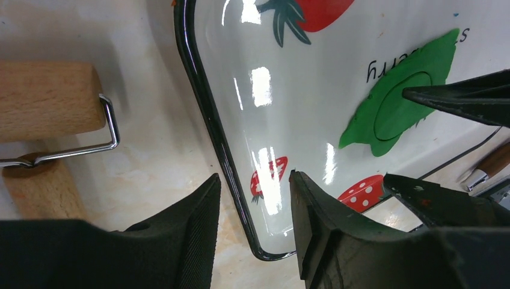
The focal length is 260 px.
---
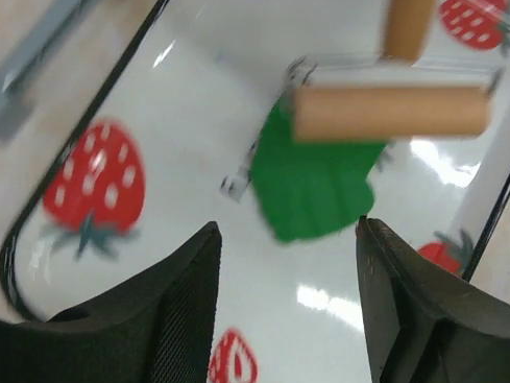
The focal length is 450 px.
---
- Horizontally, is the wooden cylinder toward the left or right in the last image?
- right
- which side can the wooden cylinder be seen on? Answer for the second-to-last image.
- left
